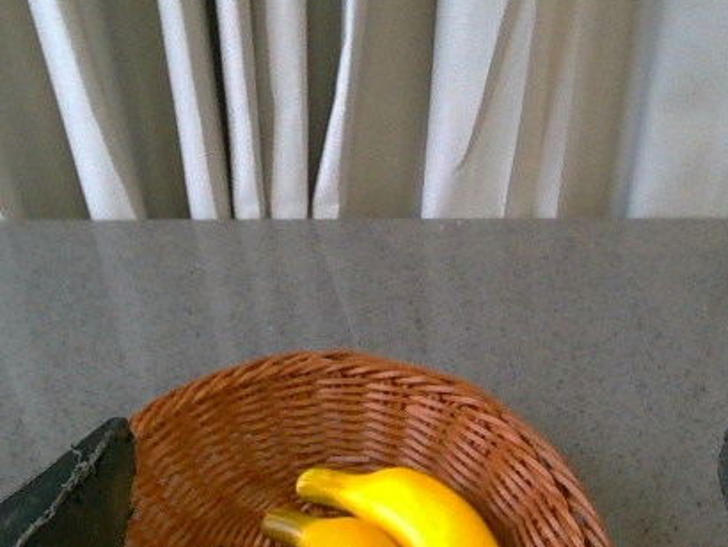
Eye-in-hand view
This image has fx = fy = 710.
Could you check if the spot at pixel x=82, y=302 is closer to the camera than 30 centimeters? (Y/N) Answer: N
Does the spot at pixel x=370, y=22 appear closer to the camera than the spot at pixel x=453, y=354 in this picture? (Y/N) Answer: N
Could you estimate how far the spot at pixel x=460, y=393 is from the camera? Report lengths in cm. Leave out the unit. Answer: 35.8
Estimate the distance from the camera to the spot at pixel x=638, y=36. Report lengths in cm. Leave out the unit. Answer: 56.9
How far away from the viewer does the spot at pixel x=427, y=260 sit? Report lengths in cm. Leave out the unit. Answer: 60.0
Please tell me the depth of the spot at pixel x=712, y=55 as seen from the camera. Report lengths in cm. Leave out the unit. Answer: 54.7
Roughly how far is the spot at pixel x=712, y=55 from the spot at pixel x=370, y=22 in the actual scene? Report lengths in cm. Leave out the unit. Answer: 26.9
